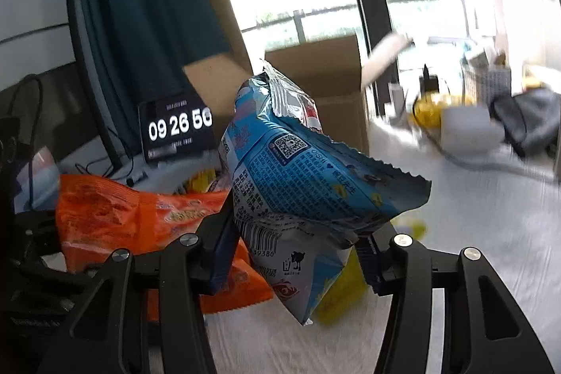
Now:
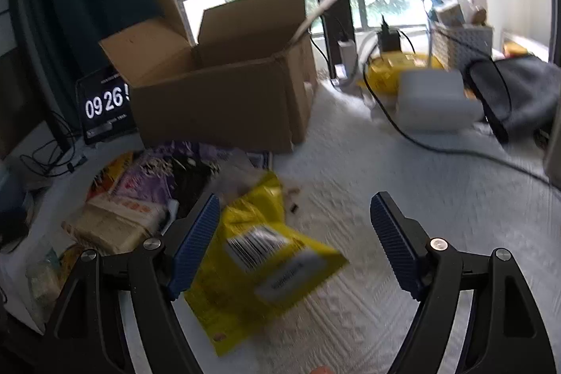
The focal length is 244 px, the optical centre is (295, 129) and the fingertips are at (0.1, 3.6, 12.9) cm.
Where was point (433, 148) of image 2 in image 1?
[469, 165]
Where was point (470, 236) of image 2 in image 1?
[503, 222]
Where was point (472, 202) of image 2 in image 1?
[501, 200]
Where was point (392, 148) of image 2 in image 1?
[438, 167]
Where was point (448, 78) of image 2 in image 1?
[478, 112]
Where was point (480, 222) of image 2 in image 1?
[508, 212]
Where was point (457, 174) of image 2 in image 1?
[488, 182]
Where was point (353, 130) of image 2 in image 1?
[406, 155]
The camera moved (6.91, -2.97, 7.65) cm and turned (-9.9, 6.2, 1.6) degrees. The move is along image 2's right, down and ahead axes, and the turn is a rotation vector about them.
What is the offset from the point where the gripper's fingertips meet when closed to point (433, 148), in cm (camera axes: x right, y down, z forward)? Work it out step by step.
In image 1: (469, 165)
Lens distortion: too large to triangulate
Estimated depth ≈ 26.5 cm
Right of the camera ≈ 17.0 cm
Down from the camera ≈ 2.3 cm
From the fingertips = (right, down, depth) - fingertips = (17.0, 2.3, 26.5) - (0.1, 3.6, 12.9) = (16.9, -1.3, 13.6) cm
Would closing now pinch that exact spot? no
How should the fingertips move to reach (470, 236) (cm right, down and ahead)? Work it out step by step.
In image 1: (503, 222)
Lens distortion: too large to triangulate
Estimated depth ≈ 16.2 cm
Right of the camera ≈ 15.9 cm
Down from the camera ≈ 9.7 cm
From the fingertips = (right, down, depth) - fingertips = (15.9, 9.7, 16.2) - (0.1, 3.6, 12.9) = (15.8, 6.1, 3.3) cm
Would closing now pinch that exact spot? no
